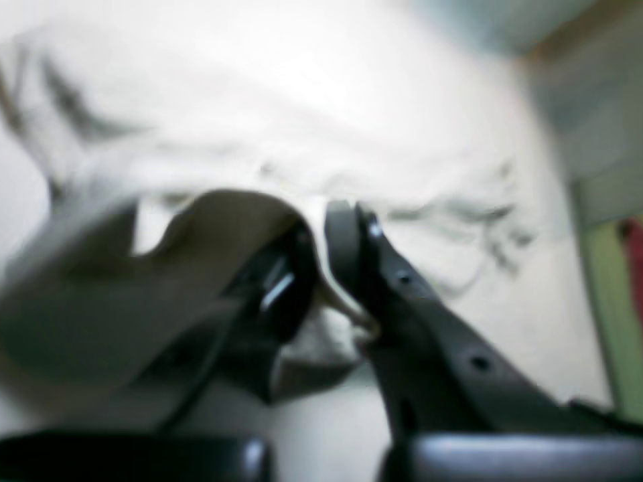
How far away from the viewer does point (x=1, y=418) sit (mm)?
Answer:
213 mm
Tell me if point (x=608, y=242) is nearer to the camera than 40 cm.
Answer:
No
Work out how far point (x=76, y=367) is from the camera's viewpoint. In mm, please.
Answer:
222 mm
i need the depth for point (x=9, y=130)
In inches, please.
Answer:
10.1 in
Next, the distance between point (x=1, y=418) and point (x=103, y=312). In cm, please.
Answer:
8.0 cm
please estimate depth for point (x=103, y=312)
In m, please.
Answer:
0.229 m
